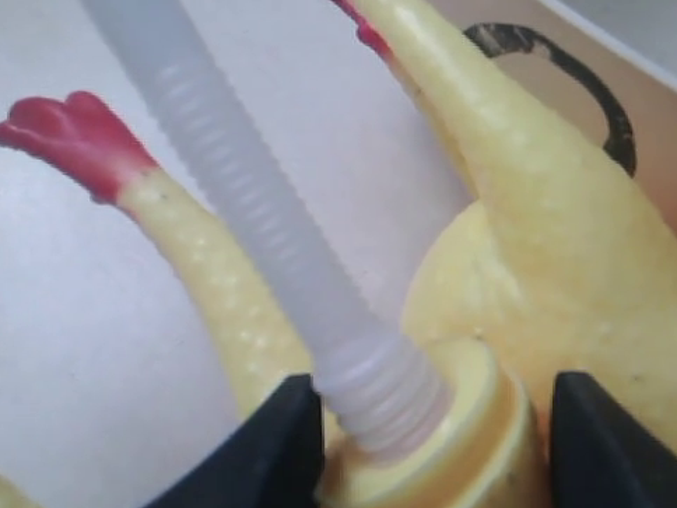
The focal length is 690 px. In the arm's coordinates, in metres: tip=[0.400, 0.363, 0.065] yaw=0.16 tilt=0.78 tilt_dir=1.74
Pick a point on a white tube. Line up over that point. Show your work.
White tube: pixel (388, 398)
Going straight down, the gripper lands at: (434, 423)
Gap right in the image ≈ -0.007 m
Gap up in the image ≈ 0.000 m
Image right, in the arm's axes = (cos(yaw), sin(yaw)) = (cos(0.16), sin(0.16)) = (0.987, 0.159)
Image up, in the arm's axes = (-sin(yaw), cos(yaw)) = (-0.159, 0.987)
Move = gap right × image right + gap up × image up = -0.007 × (0.987, 0.159) + 0.000 × (-0.159, 0.987) = (-0.007, -0.001) m
New position = tip + move = (0.400, 0.363) + (-0.007, -0.001) = (0.393, 0.362) m
Length of the move = √((-0.007)² + (-0.001)²) = 0.007 m
Already lined up (within 0.02 m)? 0.007 < 0.02, so yes
